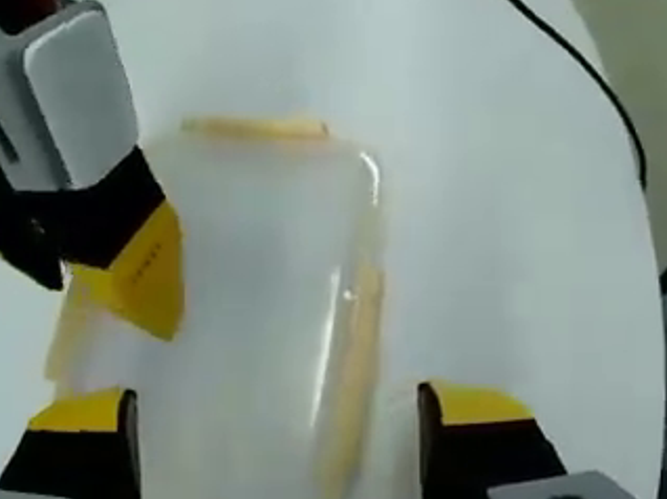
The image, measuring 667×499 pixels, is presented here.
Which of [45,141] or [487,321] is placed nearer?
[45,141]

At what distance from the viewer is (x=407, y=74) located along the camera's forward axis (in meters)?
0.272

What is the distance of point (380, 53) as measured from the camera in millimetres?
281

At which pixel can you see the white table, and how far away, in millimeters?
(435, 57), 276 millimeters

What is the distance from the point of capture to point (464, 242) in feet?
0.742

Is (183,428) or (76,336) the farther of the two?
(76,336)

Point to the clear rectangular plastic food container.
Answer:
[235, 361]

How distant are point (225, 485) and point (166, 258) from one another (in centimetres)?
13.5

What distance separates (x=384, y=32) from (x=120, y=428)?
0.295 m

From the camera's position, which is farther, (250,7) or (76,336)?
(250,7)

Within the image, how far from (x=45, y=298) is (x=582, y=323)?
30.3 cm

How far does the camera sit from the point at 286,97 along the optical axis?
0.273 metres

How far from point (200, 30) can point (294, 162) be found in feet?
0.513

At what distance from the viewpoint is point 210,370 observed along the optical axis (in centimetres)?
21.1

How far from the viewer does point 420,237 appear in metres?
0.229

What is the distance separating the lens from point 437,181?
241mm

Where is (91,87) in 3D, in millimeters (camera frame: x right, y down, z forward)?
(-42, -28, 65)

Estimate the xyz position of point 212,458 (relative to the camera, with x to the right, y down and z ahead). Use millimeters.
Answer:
(-54, 103, 193)

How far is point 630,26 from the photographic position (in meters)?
1.306
